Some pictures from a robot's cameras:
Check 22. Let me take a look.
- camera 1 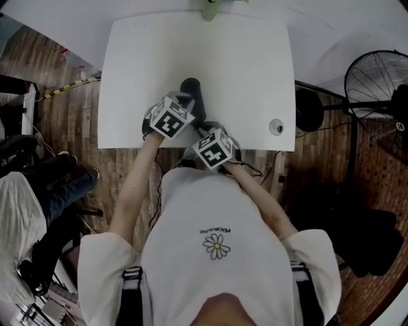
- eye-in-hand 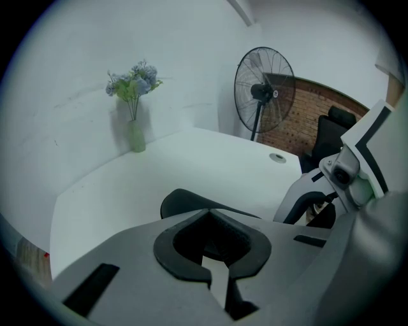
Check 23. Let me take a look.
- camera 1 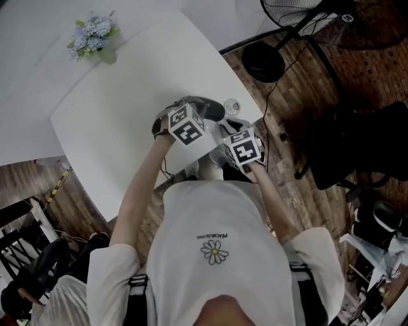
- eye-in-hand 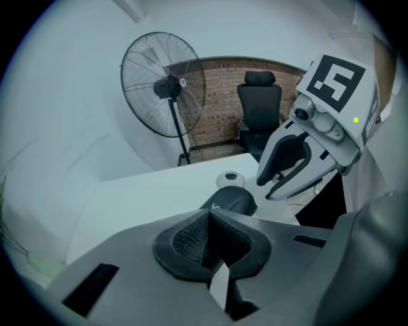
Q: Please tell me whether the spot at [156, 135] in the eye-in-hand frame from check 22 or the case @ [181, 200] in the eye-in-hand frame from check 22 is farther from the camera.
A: Probably the spot at [156, 135] in the eye-in-hand frame from check 22.
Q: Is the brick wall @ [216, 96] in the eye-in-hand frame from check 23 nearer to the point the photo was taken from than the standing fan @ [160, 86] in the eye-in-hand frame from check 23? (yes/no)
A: No
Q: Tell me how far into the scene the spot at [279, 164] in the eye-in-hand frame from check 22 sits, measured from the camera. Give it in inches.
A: Roughly 11.2 in from the viewpoint.
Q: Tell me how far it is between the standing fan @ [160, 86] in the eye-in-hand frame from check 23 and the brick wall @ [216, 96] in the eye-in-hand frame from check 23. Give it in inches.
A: About 42.6 in apart.
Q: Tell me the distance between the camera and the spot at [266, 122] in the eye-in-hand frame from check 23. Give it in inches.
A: I'd estimate 38.6 in.
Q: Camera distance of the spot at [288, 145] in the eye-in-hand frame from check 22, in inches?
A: The camera is 54.4 in from the spot at [288, 145] in the eye-in-hand frame from check 22.
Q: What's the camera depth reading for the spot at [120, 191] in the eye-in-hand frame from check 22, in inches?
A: I'd say 7.6 in.
